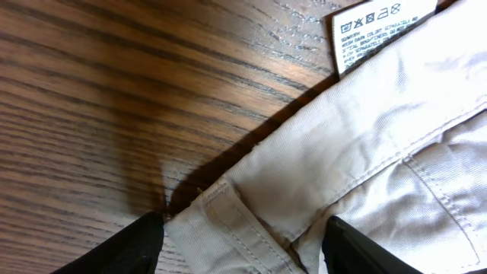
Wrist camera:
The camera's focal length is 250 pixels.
<question>Current distance from fingertips to the white care tag at pixel (370, 23)?
A: 8.3cm
B: 3.8cm</question>
<answer>A</answer>
